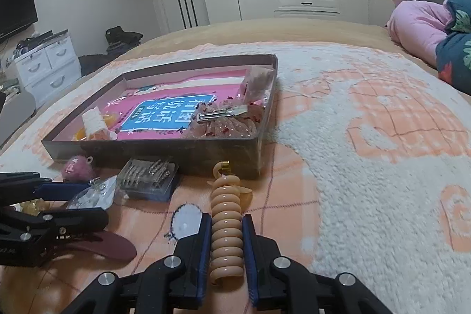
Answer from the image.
Q1. Ignore everything else; how wide is the peach spiral hair coil at (227, 254)?
A1. 1.6 cm

Q2. How much is the distance from the peach spiral hair coil at (227, 254) to the fleecy peach-and-white blanket at (385, 183)?
Options: 6.8 cm | 12.8 cm
A2. 12.8 cm

Q3. Depth estimate for the shallow brown box at (196, 156), please.
Options: 16.3 cm | 34.0 cm | 23.5 cm | 11.2 cm
A3. 16.3 cm

